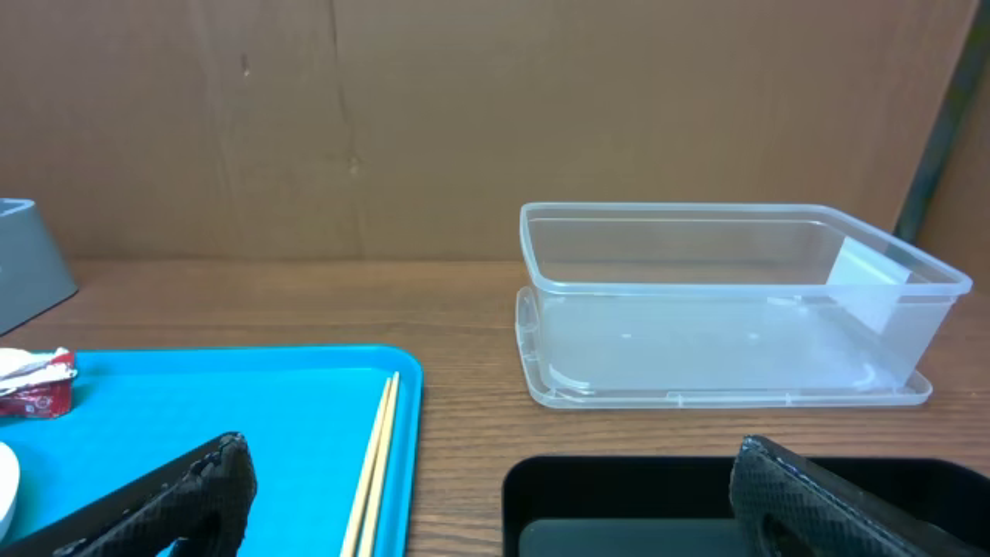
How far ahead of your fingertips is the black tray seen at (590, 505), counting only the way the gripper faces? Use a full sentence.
The approach depth from the fingertips to the black tray seen at (590, 505) is about 14 cm.
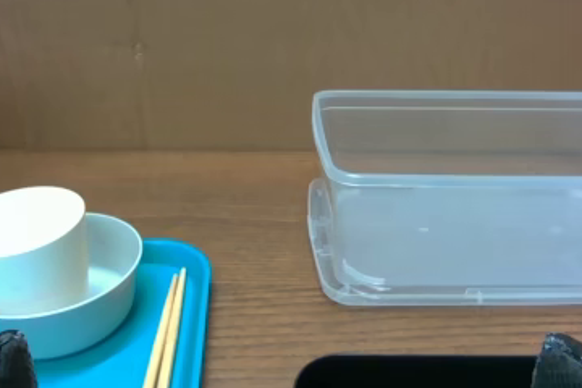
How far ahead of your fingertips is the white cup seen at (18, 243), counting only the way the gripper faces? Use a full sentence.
The approach depth from the fingertips to the white cup seen at (18, 243) is about 19 cm.
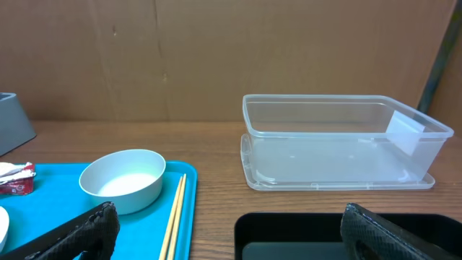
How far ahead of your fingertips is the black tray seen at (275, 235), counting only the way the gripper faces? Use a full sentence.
The approach depth from the fingertips to the black tray seen at (275, 235) is about 14 cm.
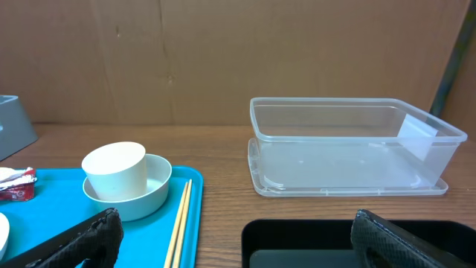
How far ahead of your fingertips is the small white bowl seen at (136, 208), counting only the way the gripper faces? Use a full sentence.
The approach depth from the fingertips to the small white bowl seen at (136, 208) is about 18 cm.
